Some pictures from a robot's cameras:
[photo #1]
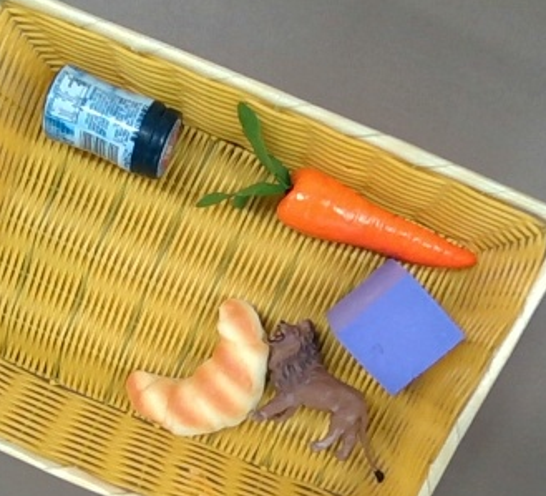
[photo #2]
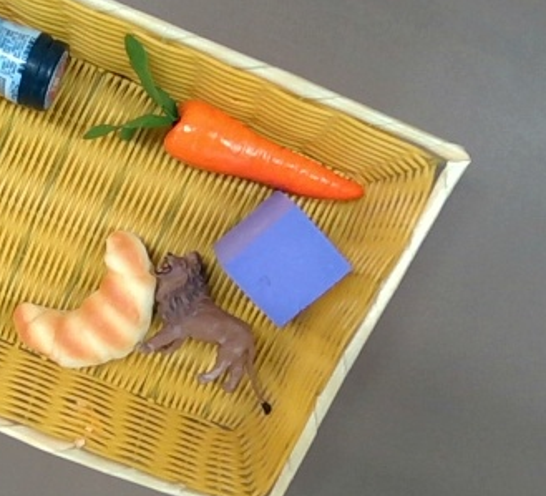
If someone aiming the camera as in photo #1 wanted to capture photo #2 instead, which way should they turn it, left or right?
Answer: Right.
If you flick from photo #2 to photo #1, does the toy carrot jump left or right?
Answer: Right.
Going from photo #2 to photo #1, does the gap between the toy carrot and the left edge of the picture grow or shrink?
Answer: Grow.
